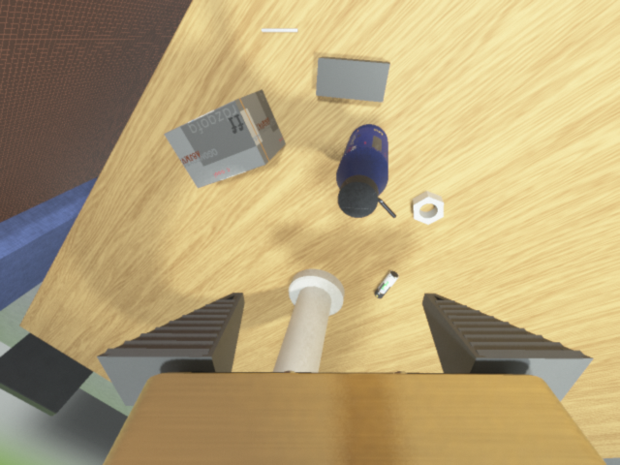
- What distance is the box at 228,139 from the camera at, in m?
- 0.281 meters
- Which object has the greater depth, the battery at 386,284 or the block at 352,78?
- the battery
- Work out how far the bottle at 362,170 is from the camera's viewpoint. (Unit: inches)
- 8.7 inches
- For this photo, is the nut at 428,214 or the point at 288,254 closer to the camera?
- the nut at 428,214
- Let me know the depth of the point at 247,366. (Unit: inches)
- 26.0 inches
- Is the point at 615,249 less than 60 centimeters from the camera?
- yes
